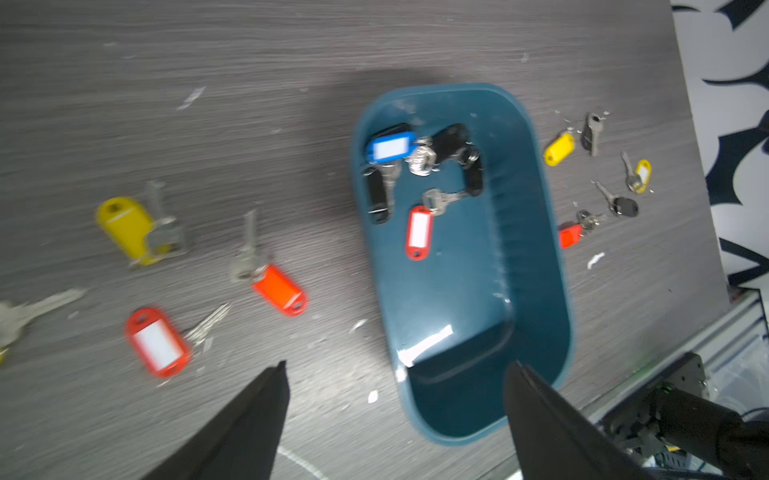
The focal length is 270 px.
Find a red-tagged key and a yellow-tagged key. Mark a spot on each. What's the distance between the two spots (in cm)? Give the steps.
Red-tagged key: pixel (164, 351), depth ≈ 18.7 cm
Yellow-tagged key: pixel (124, 221), depth ≈ 18.5 cm
Difference in the image plane ≈ 8.9 cm
Depth difference = 18.7 − 18.5 = 0.2 cm
Total distance = √(difference in the image plane² + depth difference²) = √(8.9² + 0.2²) = 8.9 cm
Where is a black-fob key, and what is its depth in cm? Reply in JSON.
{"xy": [377, 195], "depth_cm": 23.4}
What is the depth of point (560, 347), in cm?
23.6
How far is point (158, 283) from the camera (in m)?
0.19
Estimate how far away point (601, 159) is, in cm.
35.4
